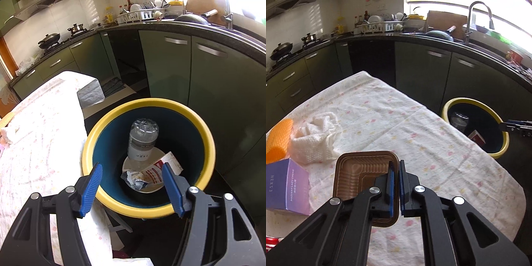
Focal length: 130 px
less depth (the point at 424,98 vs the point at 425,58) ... point at 425,58
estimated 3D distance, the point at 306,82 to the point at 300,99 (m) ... 0.21
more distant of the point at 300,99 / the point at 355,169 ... point at 300,99
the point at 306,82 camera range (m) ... 1.01
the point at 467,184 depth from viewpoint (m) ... 0.16
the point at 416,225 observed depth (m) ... 0.13
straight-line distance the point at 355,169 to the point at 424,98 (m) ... 0.84
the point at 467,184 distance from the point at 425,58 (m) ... 0.73
